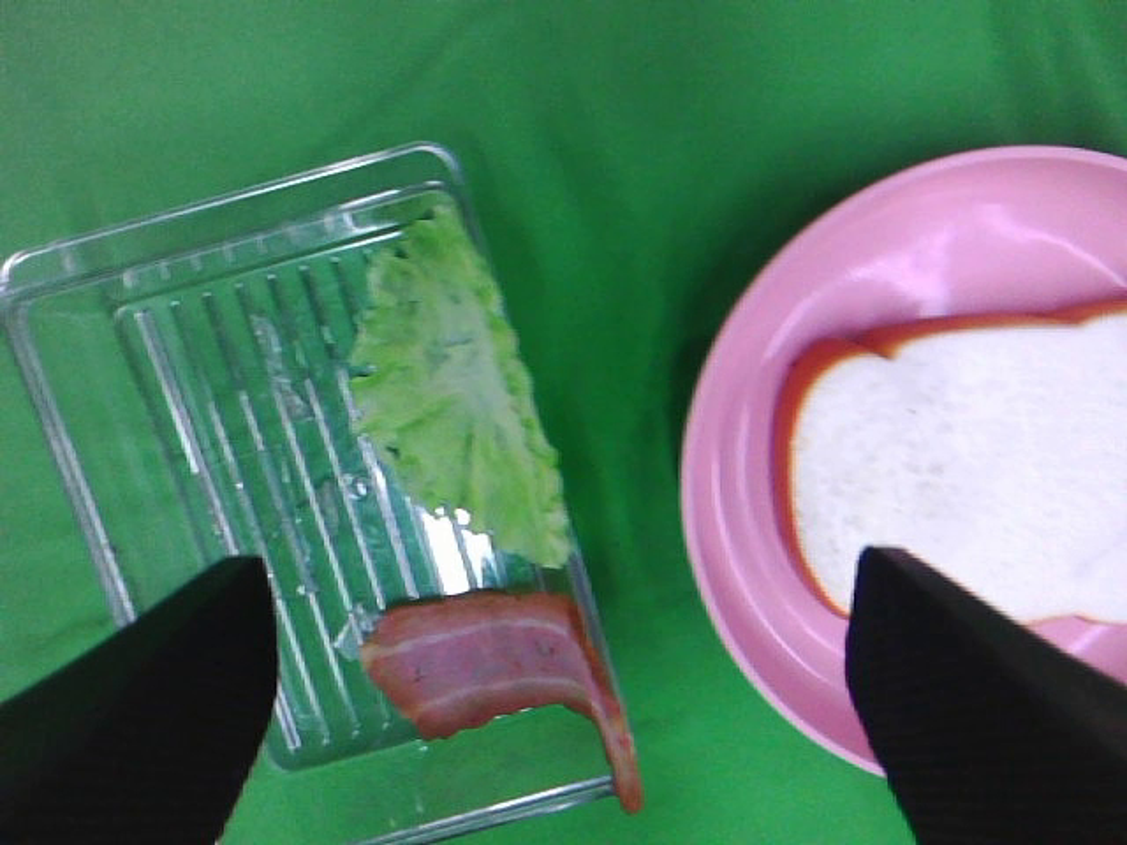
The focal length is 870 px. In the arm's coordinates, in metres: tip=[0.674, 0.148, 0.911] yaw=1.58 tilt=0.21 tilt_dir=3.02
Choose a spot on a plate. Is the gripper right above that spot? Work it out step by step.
Plate: pixel (1004, 227)
Spot straight below the gripper: (539, 418)
Offset right in the picture ~ 0.153 m
Offset up in the picture ~ 0.059 m
Picture right, in the arm's axes = (cos(yaw), sin(yaw)) = (cos(1.58), sin(1.58)) = (-0.009, 1.000)
Picture up, in the arm's axes = (-sin(yaw), cos(yaw)) = (-1.000, -0.009)
Move = offset right * picture right + offset up * picture up = 0.153 * (-0.009, 1.000) + 0.059 * (-1.000, -0.009) = (-0.060, 0.152) m
New position = tip + move = (0.674, 0.148) + (-0.060, 0.152) = (0.614, 0.300) m
Length of the move = sqrt((-0.060)**2 + 0.152**2) = 0.163 m
Lined up (within 0.02 m)? 0.163 >= 0.02, so no
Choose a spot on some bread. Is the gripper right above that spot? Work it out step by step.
Bread: pixel (960, 440)
Spot straight below the gripper: (539, 418)
Offset right in the picture ~ 0.135 m
Offset up in the picture ~ -0.009 m
Picture right, in the arm's axes = (cos(yaw), sin(yaw)) = (cos(1.58), sin(1.58)) = (-0.009, 1.000)
Picture up, in the arm's axes = (-sin(yaw), cos(yaw)) = (-1.000, -0.009)
Move = offset right * picture right + offset up * picture up = 0.135 * (-0.009, 1.000) + (-0.009) * (-1.000, -0.009) = (0.008, 0.135) m
New position = tip + move = (0.674, 0.148) + (0.008, 0.135) = (0.682, 0.283) m
Length of the move = sqrt(0.008**2 + 0.135**2) = 0.135 m
Lined up (within 0.02 m)? 0.135 >= 0.02, so no
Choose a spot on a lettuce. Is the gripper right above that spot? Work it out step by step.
Lettuce: pixel (444, 386)
Spot straight below the gripper: (539, 418)
Offset right in the picture ~ -0.031 m
Offset up in the picture ~ 0.003 m
Picture right, in the arm's axes = (cos(yaw), sin(yaw)) = (cos(1.58), sin(1.58)) = (-0.009, 1.000)
Picture up, in the arm's axes = (-sin(yaw), cos(yaw)) = (-1.000, -0.009)
Move = offset right * picture right + offset up * picture up = -0.031 * (-0.009, 1.000) + 0.003 * (-1.000, -0.009) = (-0.003, -0.031) m
New position = tip + move = (0.674, 0.148) + (-0.003, -0.031) = (0.671, 0.117) m
Length of the move = sqrt((-0.003)**2 + (-0.031)**2) = 0.031 m
Lined up (within 0.02 m)? 0.031 >= 0.02, so no
